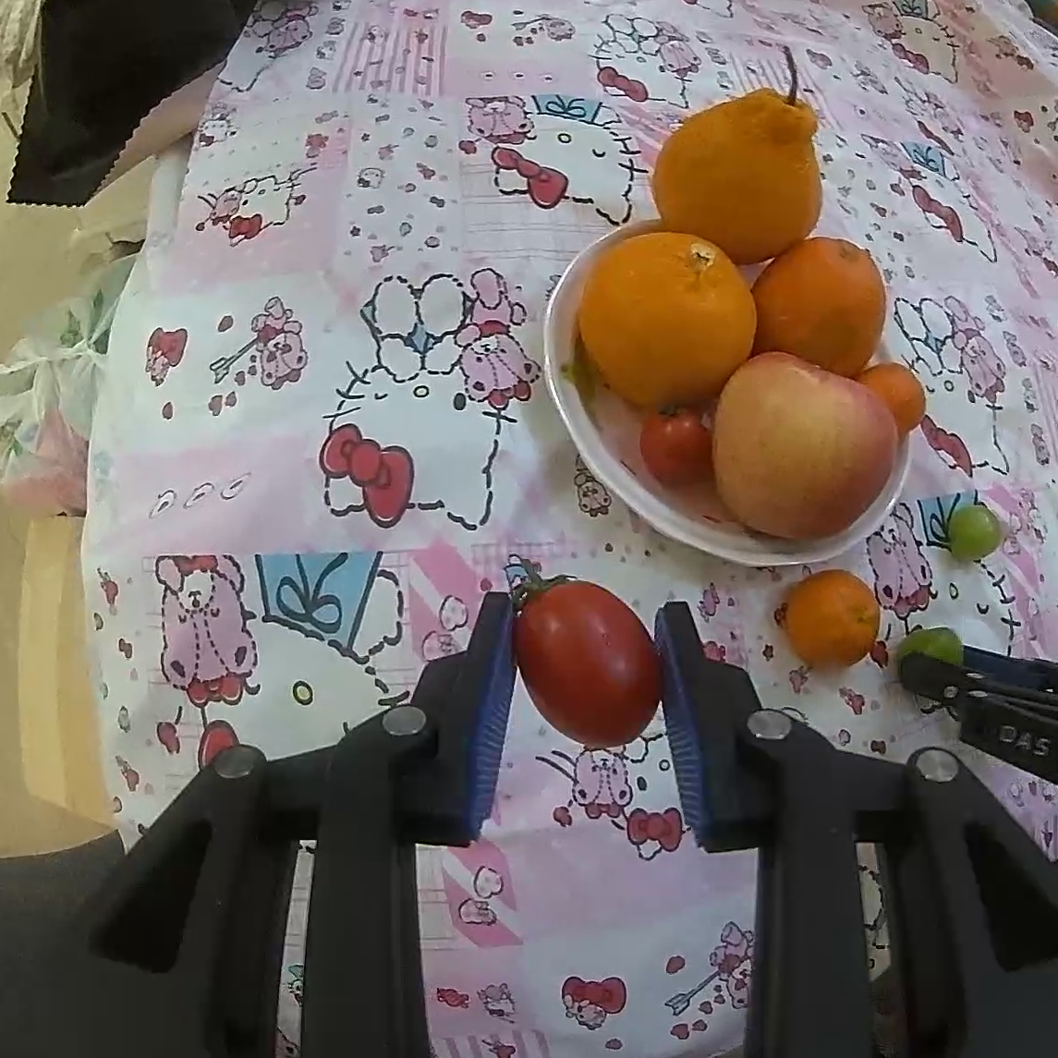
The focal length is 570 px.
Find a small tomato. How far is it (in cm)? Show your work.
Position in the image: (675, 448)
Opposite edges: (671, 414), (681, 488)
Apparent size = √((681 − 671)² + (488 − 414)²) = 75 px
Actual size ≈ 3.2 cm
Distance from the camera = focal length × actual size / apparent size = 570 × 3.2 / 75 = 24.3 cm
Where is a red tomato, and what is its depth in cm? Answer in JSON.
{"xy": [588, 661], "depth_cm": 10.5}
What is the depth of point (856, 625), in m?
0.218
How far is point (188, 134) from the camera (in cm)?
27.2
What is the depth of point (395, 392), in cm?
24.7
